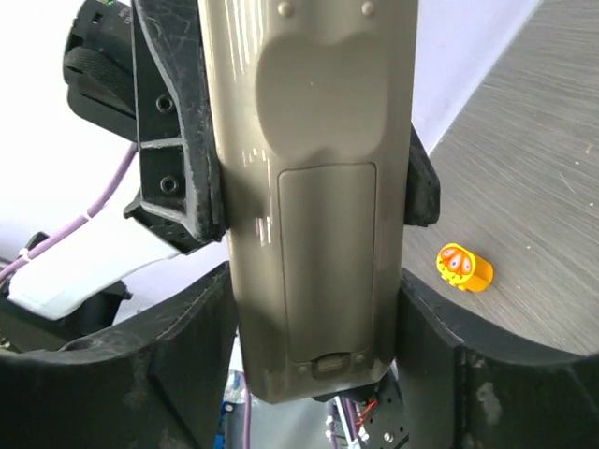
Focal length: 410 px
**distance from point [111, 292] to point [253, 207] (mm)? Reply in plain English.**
From point [111, 292] to point [253, 207] it is 405 millimeters.

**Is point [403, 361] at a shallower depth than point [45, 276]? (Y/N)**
Y

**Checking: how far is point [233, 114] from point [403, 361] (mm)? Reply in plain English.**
The Euclidean distance from point [233, 114] to point [403, 361] measures 82 millimeters.

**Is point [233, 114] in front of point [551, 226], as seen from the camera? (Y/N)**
Y

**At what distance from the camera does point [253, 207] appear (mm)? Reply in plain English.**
The distance from the camera to point [253, 207] is 101 millimeters.

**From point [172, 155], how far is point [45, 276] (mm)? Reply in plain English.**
Point [172, 155] and point [45, 276] sit about 281 millimeters from each other.

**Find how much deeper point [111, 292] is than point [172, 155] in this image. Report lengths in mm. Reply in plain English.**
Compared with point [172, 155], point [111, 292] is farther from the lens by 297 millimeters.

